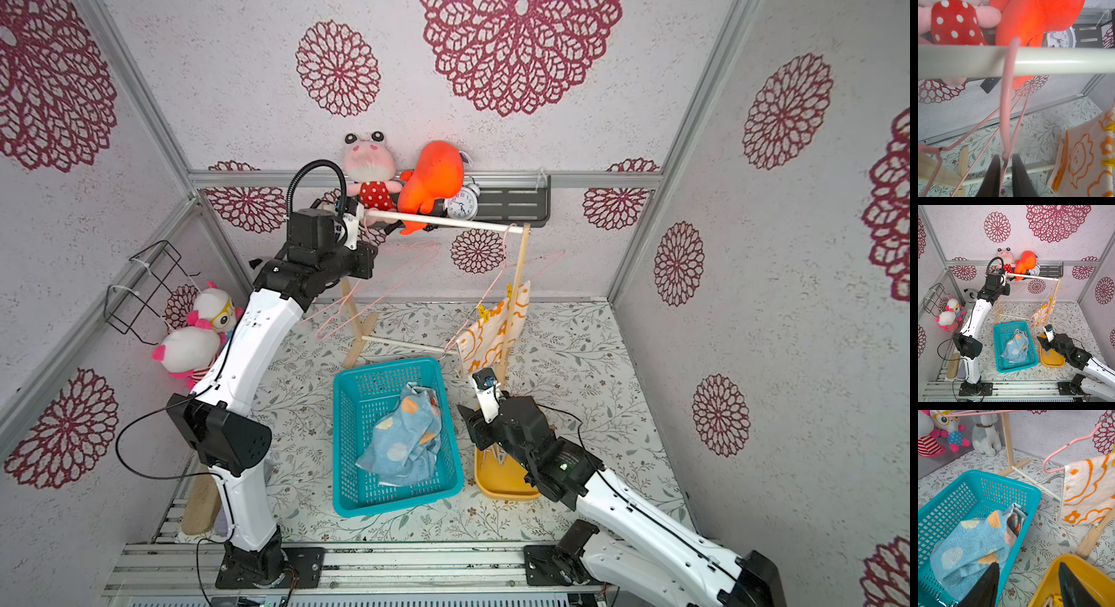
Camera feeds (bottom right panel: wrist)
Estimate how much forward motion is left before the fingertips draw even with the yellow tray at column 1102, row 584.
about 0.080 m
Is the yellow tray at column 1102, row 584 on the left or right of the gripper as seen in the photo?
right
